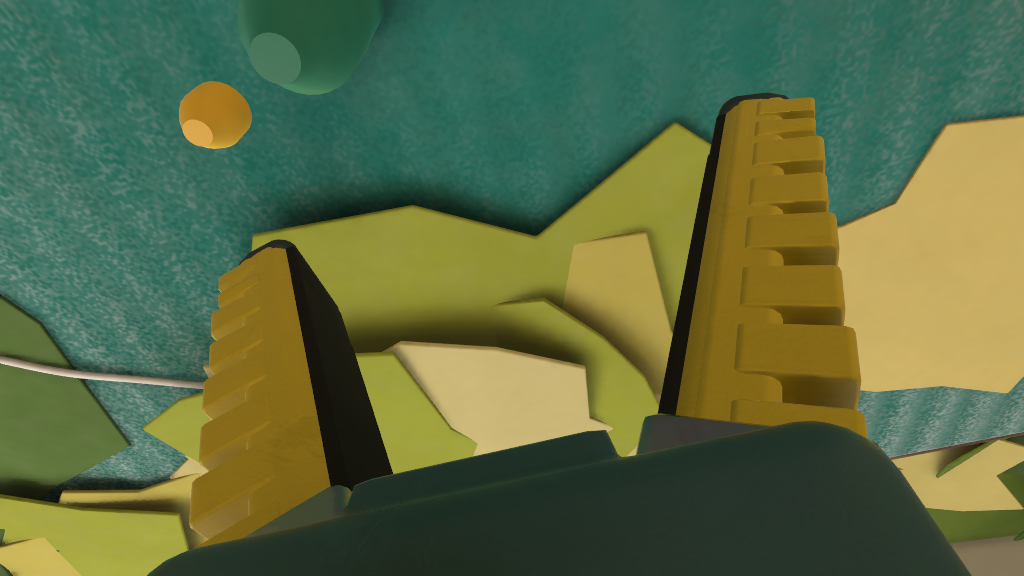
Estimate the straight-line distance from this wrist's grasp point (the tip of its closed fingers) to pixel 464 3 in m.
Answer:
0.304

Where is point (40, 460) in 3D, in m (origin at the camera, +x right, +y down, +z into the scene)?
(-0.608, 0.222, 0.689)

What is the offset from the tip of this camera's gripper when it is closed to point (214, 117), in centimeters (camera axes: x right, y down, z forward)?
(-10.4, -4.3, 5.1)

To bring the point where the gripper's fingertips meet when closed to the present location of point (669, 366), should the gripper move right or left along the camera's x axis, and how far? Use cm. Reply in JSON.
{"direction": "right", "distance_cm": 2.3}

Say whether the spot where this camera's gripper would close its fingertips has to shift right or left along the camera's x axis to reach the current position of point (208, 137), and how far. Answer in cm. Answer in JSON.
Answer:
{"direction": "left", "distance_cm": 10.7}

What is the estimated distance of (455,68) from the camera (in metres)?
0.407

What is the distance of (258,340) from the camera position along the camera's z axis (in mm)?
104

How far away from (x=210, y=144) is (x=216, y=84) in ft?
0.079

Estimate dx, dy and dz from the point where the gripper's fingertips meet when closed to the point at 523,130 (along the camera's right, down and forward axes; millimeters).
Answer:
(11, -112, 300)

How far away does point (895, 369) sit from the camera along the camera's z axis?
2.091 feet

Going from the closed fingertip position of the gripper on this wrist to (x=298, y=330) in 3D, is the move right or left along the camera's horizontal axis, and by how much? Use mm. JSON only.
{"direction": "left", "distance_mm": 41}

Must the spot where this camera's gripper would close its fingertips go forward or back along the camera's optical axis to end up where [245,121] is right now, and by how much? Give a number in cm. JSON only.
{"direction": "forward", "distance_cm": 6.4}

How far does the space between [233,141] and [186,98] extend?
0.020 meters

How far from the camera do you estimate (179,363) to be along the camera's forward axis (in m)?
0.595

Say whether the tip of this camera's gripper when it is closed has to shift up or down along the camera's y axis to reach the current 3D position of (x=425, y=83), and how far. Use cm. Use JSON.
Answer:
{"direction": "up", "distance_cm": 14.0}

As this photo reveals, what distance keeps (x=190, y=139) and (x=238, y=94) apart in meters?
0.026

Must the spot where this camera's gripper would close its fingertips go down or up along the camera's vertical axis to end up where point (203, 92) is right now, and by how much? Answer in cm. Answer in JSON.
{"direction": "up", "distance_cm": 5.3}

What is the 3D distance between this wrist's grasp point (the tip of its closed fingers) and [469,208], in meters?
0.351

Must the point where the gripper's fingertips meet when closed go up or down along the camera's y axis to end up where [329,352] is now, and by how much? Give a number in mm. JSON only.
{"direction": "down", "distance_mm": 31}

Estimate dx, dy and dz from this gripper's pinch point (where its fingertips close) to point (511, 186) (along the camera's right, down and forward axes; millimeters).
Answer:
(1, -72, 332)
